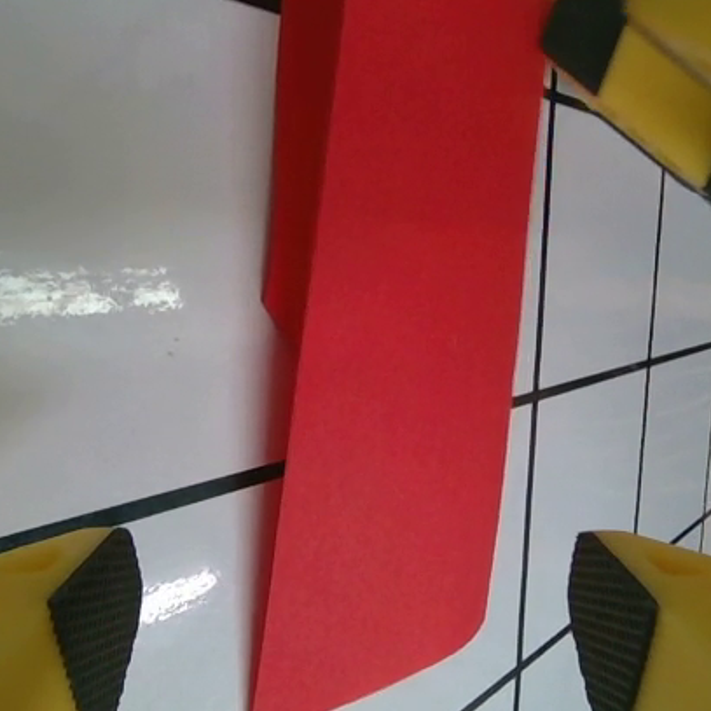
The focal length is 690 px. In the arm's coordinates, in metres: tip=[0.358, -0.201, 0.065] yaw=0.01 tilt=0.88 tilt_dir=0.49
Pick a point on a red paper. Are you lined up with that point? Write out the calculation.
Red paper: at (411, 74)
Going straight down, the gripper lands at: (144, 471)
Gap right in the picture ≈ 0.064 m
Gap up in the picture ≈ 0.081 m
Picture right, in the arm's axes = (cos(yaw), sin(yaw)) = (cos(0.01), sin(0.01)) = (1.000, 0.010)
Picture up, in the arm's axes = (-sin(yaw), cos(yaw)) = (-0.010, 1.000)
Move = gap right × picture right + gap up × picture up = 0.064 × (1.000, 0.010) + 0.081 × (-0.010, 1.000) = (0.063, 0.082) m
Target = tip + move = (0.358, -0.201) + (0.063, 0.082) = (0.421, -0.119) m
Distance to move = √(0.063² + 0.082²) = 0.103 m
Lined up (within 0.02 m)? 0.103 ≥ 0.02, so no
